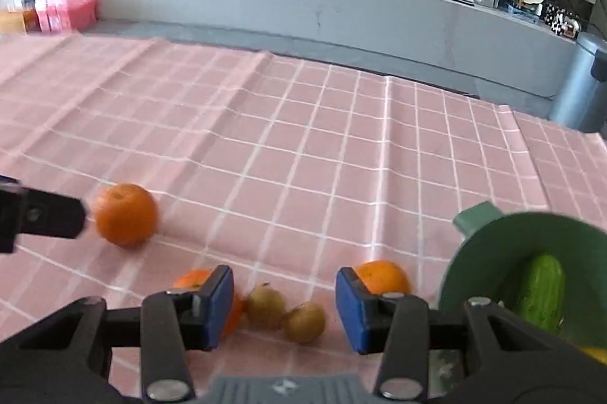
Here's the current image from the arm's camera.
* **the brownish fruit at (305, 323) width across:** 3cm
* **estimated 3D distance, the cucumber at (540, 294) to the grey bin at (594, 83):** 138cm
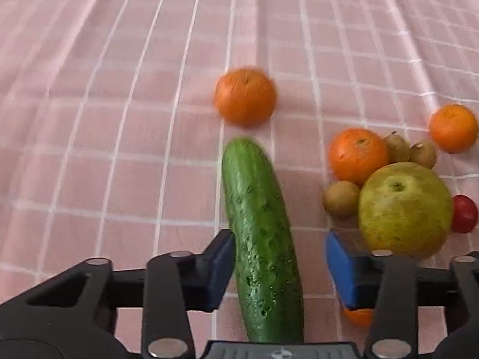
* **the orange at (246, 92) width across:** 5cm
* **estimated 3D distance, the cucumber at (269, 288) to the orange at (246, 92):** 14cm
